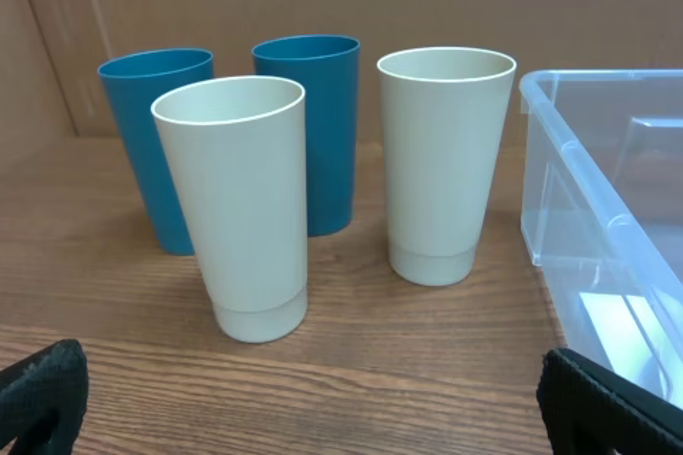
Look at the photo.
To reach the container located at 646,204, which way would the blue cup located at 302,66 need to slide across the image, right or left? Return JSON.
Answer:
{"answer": "right"}
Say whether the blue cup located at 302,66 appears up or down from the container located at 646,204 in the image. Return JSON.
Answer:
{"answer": "up"}
